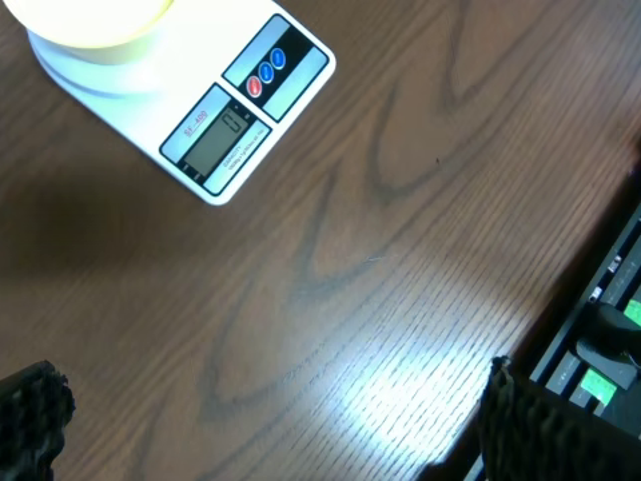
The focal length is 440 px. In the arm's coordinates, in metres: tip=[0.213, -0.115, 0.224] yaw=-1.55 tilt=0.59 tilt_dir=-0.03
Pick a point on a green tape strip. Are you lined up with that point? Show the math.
Green tape strip: at (597, 385)
Going straight down, the gripper lands at: (265, 328)
Error right in the picture ≈ 0.250 m
Error up in the picture ≈ -0.040 m
Picture right, in the arm's axes = (cos(yaw), sin(yaw)) = (cos(-1.55), sin(-1.55)) = (0.021, -1.000)
Picture up, in the arm's axes = (-sin(yaw), cos(yaw)) = (1.000, 0.021)
Move = error right * picture right + error up * picture up = 0.250 * (0.021, -1.000) + (-0.040) * (1.000, 0.021) = (-0.035, -0.251) m
Goal = tip + move = (0.213, -0.115) + (-0.035, -0.251) = (0.178, -0.366) m
Length of the move = sqrt((-0.035)^2 + (-0.251)^2) = 0.253 m
Lined up (within 0.02 m)? 0.253 >= 0.02, so no
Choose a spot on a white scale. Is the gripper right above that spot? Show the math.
White scale: at (204, 100)
Going straight down, the gripper lands at: (265, 328)
Error right in the picture ≈ -0.047 m
Error up in the picture ≈ 0.167 m
Picture right, in the arm's axes = (cos(yaw), sin(yaw)) = (cos(-1.55), sin(-1.55)) = (0.021, -1.000)
Picture up, in the arm's axes = (-sin(yaw), cos(yaw)) = (1.000, 0.021)
Move = error right * picture right + error up * picture up = -0.047 * (0.021, -1.000) + 0.167 * (1.000, 0.021) = (0.166, 0.051) m
Goal = tip + move = (0.213, -0.115) + (0.166, 0.051) = (0.379, -0.064) m
Length of the move = sqrt(0.166^2 + 0.051^2) = 0.174 m
Lined up (within 0.02 m)? 0.174 >= 0.02, so no
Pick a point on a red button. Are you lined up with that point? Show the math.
Red button: at (253, 86)
Going straight down, the gripper lands at: (265, 328)
Error right in the picture ≈ -0.011 m
Error up in the picture ≈ 0.180 m
Picture right, in the arm's axes = (cos(yaw), sin(yaw)) = (cos(-1.55), sin(-1.55)) = (0.021, -1.000)
Picture up, in the arm's axes = (-sin(yaw), cos(yaw)) = (1.000, 0.021)
Move = error right * picture right + error up * picture up = -0.011 * (0.021, -1.000) + 0.180 * (1.000, 0.021) = (0.180, 0.015) m
Goal = tip + move = (0.213, -0.115) + (0.180, 0.015) = (0.393, -0.100) m
Length of the move = sqrt(0.180^2 + 0.015^2) = 0.181 m
Lined up (within 0.02 m)? 0.181 >= 0.02, so no
